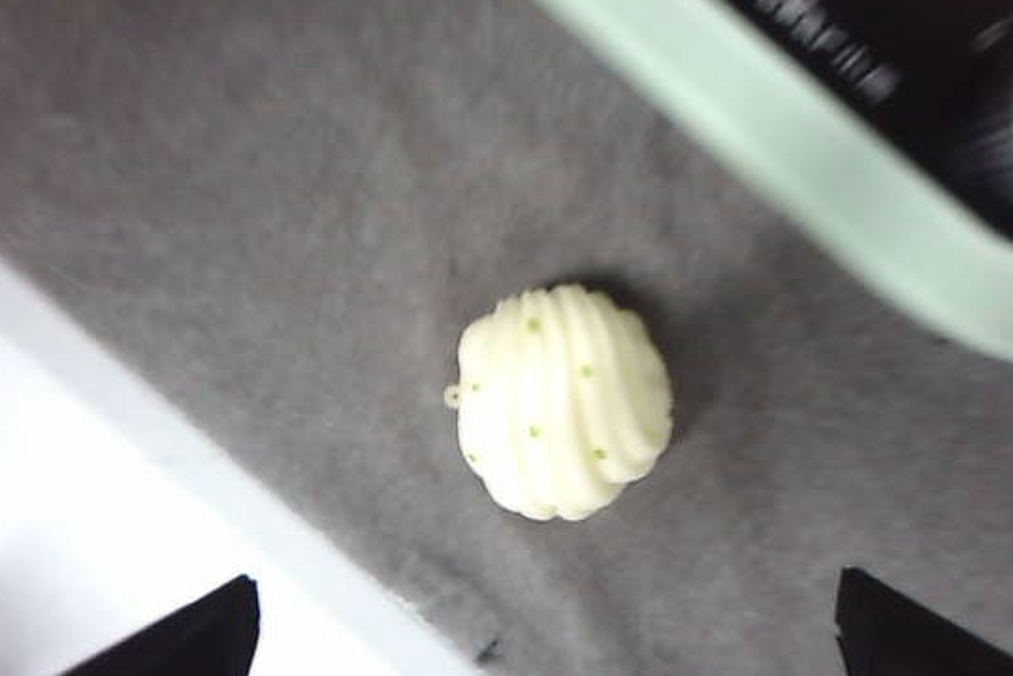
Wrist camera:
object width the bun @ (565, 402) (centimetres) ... 5
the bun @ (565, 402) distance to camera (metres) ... 0.20
